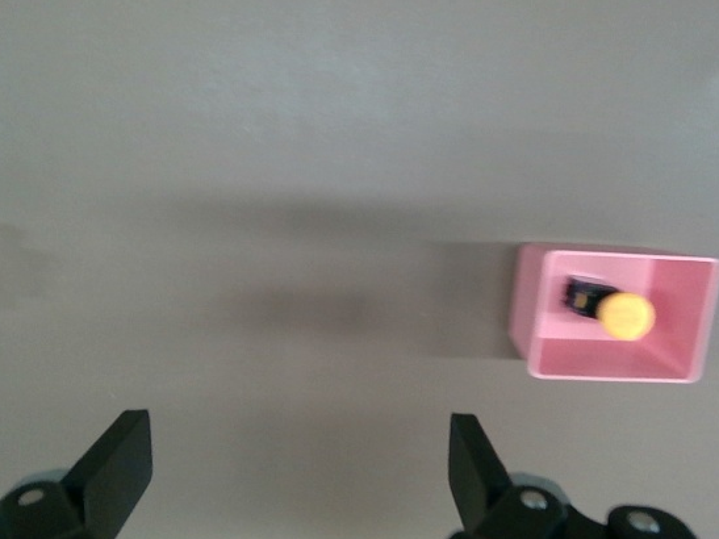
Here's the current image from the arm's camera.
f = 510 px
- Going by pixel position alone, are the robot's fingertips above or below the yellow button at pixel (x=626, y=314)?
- In the 2D image, the robot's fingertips are below the yellow button at pixel (x=626, y=314).
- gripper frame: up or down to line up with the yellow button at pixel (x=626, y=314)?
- You'd move down.
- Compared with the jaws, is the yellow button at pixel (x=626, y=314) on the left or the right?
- Easy: right.
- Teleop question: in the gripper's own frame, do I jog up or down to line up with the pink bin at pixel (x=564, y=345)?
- The gripper should go down.
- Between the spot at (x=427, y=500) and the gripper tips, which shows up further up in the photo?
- The gripper tips are further up in the photo.
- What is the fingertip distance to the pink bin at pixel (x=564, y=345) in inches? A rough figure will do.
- 15 inches away.
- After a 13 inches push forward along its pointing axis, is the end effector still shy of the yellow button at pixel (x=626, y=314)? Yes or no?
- No.
